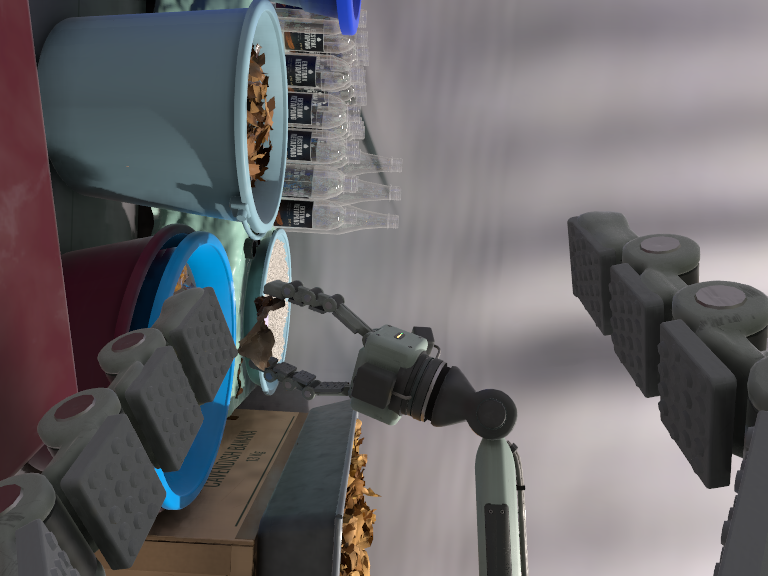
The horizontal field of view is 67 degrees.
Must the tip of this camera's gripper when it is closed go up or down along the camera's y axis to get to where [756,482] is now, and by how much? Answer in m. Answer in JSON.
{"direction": "down", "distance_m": 0.018}

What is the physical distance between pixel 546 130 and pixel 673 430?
1.230 metres

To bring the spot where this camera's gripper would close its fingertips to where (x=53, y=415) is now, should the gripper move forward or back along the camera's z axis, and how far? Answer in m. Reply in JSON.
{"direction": "back", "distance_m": 0.037}

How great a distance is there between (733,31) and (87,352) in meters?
1.357

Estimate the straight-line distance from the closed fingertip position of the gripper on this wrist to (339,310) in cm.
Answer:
43.7

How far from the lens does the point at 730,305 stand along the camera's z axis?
0.317ft

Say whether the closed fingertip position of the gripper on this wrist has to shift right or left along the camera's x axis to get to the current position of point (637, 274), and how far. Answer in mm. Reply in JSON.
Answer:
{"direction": "right", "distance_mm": 48}

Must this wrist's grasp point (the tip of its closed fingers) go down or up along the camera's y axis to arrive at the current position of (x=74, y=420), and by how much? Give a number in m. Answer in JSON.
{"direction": "down", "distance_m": 0.021}

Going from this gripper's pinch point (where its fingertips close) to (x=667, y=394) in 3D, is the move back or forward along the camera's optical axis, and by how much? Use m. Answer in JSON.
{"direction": "back", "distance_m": 0.048}

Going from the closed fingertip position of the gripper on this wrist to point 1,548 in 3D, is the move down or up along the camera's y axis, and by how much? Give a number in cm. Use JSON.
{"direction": "down", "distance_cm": 3.4}

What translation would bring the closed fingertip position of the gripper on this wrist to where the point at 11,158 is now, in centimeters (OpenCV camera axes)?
(-17.8, -6.6, 12.4)

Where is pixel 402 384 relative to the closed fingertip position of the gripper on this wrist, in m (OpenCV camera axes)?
(0.015, 0.086, 0.396)

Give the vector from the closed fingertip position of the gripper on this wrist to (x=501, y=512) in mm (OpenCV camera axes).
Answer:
(102, 195, 366)

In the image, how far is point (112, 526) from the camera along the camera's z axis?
3.98 inches

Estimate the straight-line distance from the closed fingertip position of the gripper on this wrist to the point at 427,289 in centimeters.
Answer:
109.4

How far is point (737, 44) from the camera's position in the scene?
121.8 cm

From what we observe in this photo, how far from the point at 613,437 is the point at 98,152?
1.105 meters

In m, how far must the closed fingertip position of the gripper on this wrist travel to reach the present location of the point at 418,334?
0.492

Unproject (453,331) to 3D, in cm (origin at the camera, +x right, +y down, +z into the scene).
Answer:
(15.0, 9.4, 124.8)

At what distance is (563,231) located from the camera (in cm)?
123.7
